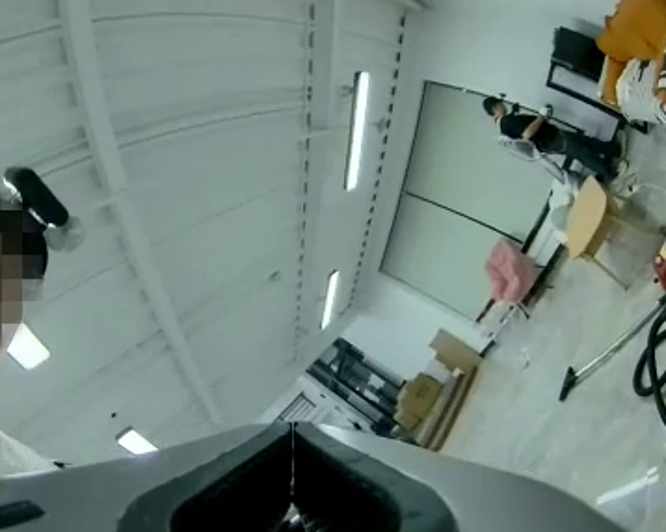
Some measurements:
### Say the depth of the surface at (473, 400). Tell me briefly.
3.89 m or so.

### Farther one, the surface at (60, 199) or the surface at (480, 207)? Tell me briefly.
Looks like the surface at (480, 207).

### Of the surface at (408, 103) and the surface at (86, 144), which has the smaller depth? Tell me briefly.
Should be the surface at (86, 144).

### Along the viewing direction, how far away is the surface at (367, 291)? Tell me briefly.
Depth: 6.14 m.

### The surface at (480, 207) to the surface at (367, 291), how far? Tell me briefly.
About 2.89 m, straight-line.

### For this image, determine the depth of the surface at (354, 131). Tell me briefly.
Roughly 2.66 m.

